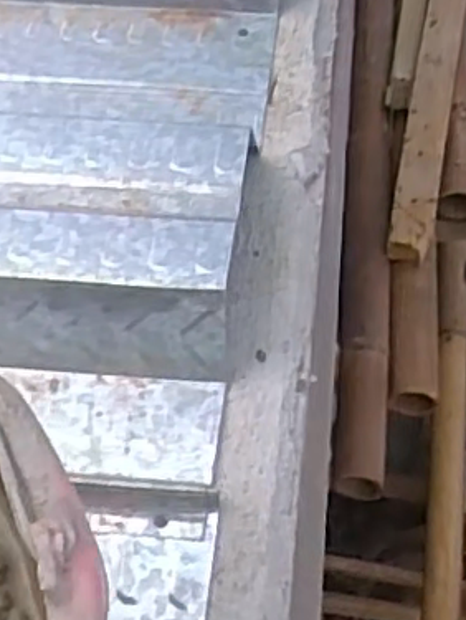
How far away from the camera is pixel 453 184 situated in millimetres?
1216

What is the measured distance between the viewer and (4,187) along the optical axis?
555 mm

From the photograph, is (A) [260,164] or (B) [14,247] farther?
(A) [260,164]

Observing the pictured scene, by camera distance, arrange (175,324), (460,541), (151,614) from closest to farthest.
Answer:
(151,614)
(175,324)
(460,541)

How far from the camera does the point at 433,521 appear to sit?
1511 mm

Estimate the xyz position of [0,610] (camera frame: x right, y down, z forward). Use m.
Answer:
(-0.072, 0.093, 0.299)

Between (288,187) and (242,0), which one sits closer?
(288,187)

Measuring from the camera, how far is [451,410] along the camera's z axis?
1654mm

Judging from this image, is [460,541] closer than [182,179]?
No

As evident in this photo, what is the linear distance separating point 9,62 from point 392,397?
1.929 ft

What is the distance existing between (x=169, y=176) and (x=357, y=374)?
564 mm

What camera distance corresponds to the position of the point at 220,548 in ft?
1.563

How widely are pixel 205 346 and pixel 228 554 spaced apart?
11.2 centimetres

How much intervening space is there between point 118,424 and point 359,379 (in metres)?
0.582

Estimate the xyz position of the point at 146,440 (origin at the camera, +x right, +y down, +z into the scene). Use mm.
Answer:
(-47, 70, 511)

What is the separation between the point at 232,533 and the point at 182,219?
0.574 feet

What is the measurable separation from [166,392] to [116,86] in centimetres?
25.1

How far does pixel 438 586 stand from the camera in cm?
147.3

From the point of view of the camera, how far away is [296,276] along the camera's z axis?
0.579 metres

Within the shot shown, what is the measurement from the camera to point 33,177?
0.556 metres

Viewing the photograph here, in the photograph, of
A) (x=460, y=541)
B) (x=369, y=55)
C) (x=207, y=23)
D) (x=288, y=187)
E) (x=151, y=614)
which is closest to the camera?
(x=151, y=614)

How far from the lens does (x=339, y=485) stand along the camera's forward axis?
1.004m

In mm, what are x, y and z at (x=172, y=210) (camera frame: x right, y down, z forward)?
(-34, -57, 536)
